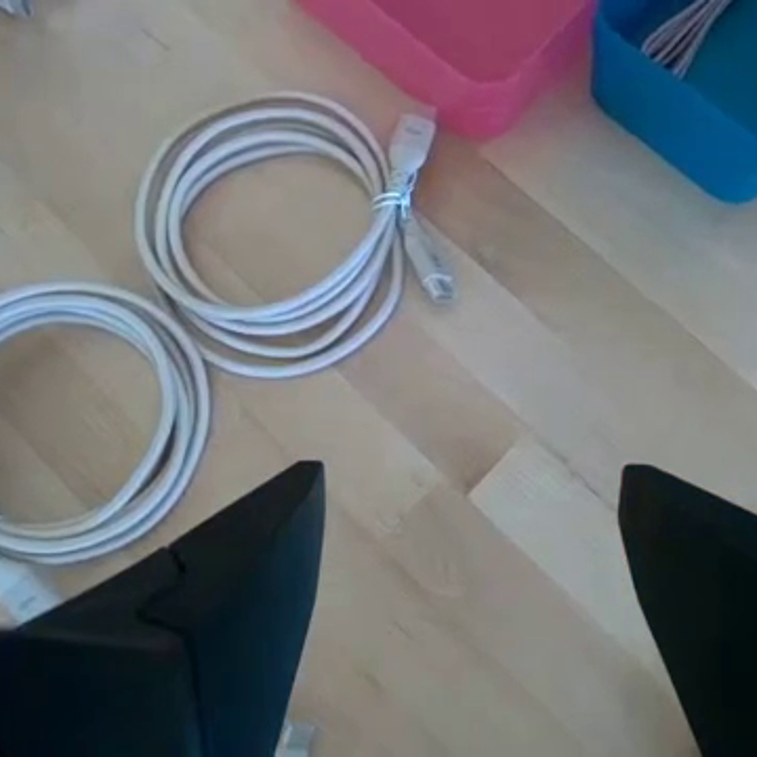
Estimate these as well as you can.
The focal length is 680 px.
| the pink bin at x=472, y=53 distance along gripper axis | 33.2 centimetres. |
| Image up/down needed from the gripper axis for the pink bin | Up. |
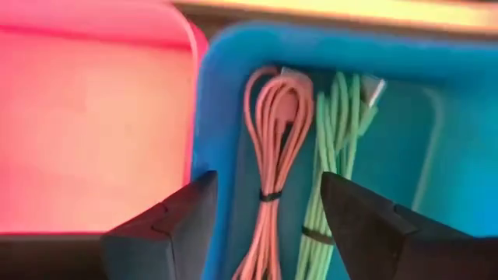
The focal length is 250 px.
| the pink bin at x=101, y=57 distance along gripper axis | 7.5 centimetres. |
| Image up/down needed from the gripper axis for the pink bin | Up. |
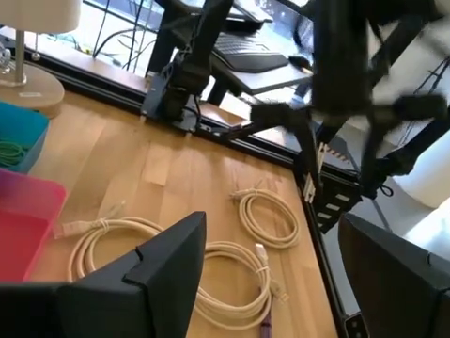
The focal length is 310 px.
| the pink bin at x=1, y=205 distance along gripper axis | 26.7 centimetres. |
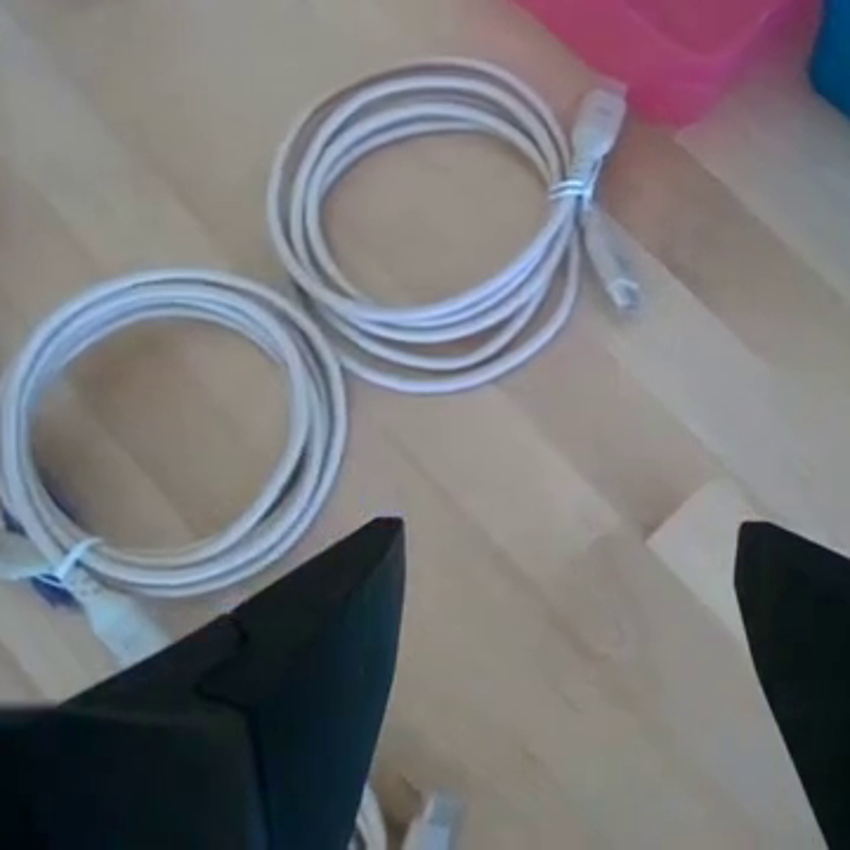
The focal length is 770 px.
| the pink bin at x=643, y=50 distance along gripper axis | 25.7 centimetres. |
